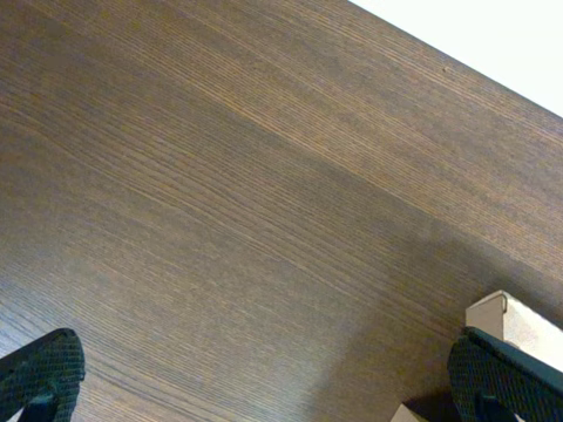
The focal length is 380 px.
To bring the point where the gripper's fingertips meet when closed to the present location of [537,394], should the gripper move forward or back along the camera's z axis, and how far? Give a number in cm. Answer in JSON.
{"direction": "back", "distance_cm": 2.8}

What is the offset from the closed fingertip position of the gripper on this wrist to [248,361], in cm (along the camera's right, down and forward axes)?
(-2.8, 10.4, 25.2)

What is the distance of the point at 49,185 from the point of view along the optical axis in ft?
1.103

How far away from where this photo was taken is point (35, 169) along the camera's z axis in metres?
0.336

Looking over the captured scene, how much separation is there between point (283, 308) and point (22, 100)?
30.4 centimetres

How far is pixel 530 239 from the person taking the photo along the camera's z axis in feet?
1.246

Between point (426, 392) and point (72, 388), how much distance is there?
1.166ft

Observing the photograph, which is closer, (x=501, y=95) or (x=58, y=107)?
(x=58, y=107)

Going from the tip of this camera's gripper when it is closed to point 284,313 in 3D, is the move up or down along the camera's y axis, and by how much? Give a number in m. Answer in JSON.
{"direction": "down", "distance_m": 0.061}

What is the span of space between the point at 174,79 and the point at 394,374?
1.136ft

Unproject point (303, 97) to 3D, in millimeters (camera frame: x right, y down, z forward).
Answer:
(20, -108, 363)

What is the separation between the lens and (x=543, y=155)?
385 mm

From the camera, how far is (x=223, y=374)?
1.129 feet

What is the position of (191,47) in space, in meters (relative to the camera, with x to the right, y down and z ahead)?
(-0.084, -0.154, 0.355)

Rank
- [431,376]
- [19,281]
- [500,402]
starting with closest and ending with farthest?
[500,402], [19,281], [431,376]

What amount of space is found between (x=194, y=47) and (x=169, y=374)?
0.991ft

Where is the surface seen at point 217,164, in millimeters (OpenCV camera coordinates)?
(-59, -43, 352)

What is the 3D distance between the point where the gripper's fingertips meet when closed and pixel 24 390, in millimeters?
52

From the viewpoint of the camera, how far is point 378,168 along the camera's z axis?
1.206 ft

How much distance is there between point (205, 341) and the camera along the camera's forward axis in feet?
1.128

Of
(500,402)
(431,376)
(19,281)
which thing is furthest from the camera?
(431,376)

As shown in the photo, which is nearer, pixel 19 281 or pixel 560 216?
pixel 19 281

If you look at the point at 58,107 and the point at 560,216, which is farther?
the point at 560,216

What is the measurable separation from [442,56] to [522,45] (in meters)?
0.084

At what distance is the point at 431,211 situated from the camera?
1.216 ft

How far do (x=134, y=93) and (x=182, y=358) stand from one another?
246mm

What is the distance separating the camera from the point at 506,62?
15.08 inches
